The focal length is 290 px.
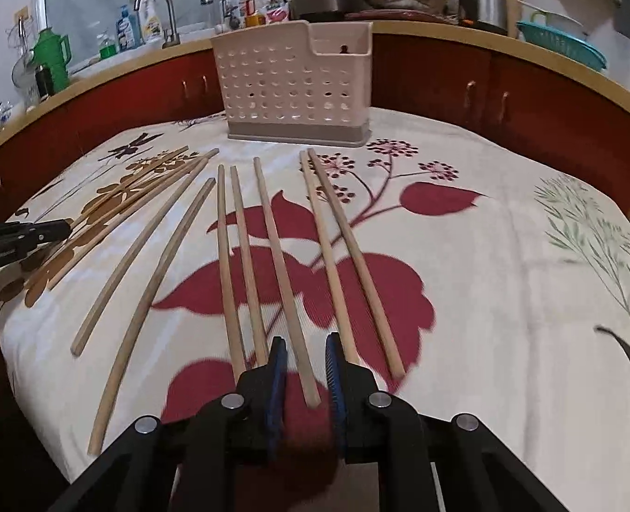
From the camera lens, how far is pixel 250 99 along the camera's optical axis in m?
0.301

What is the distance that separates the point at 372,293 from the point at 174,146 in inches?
14.19

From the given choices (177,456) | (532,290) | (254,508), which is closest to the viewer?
(177,456)

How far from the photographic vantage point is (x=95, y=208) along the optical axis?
25.3 cm

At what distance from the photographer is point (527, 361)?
11.1cm

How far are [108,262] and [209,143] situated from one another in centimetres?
22.7

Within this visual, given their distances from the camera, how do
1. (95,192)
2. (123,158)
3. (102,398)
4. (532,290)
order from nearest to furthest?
(102,398) < (532,290) < (95,192) < (123,158)

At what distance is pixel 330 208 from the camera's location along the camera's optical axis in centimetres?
21.2

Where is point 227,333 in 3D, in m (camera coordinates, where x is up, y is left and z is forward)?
(-0.038, 0.044, 0.136)

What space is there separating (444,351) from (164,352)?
14.0 centimetres

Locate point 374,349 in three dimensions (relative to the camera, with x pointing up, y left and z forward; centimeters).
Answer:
(-4.3, -2.8, 12.6)

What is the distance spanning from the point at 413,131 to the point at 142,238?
34.4 cm

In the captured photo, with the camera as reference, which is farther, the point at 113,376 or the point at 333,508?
the point at 113,376

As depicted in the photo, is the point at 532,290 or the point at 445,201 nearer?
the point at 532,290

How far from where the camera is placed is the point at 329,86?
0.261 m

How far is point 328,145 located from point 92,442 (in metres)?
0.332

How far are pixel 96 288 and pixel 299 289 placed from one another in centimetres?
15.0

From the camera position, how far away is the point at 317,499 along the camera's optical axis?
78 millimetres

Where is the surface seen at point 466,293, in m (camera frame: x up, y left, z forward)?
(-0.020, -0.087, 0.147)

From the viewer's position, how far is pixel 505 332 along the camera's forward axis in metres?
0.125

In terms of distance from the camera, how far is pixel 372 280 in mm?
155

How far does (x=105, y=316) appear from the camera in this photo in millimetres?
144
